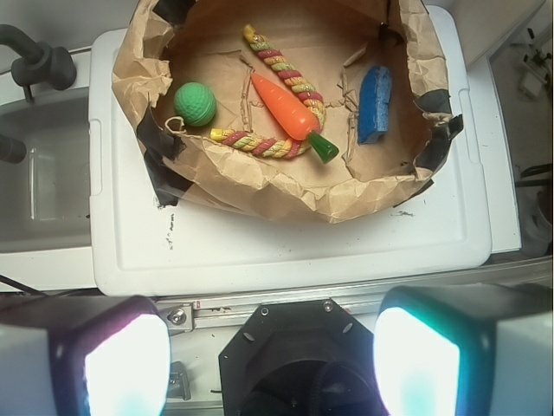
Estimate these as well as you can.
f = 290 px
Seen from the camera, pixel (183, 252) lies at a depth of 0.283 metres.
In this image, pixel (354, 35) is behind the paper basin at (260, 185) by roughly 0.117 metres.
In this image, the depth of the blue sponge at (374, 104) is roughly 0.274 metres.
The distance separating the paper basin at (260, 185) and the blue sponge at (374, 104) is roughly 0.166 metres.
In this image, the depth of pixel (241, 280) is roughly 0.280 metres.
The distance from pixel (183, 252) to pixel (141, 241) is 0.044 metres.
Comparing pixel (538, 270) with pixel (497, 23), the object at greater depth is pixel (538, 270).
Pixel (141, 241) has a depth from the camera of 0.285 metres.
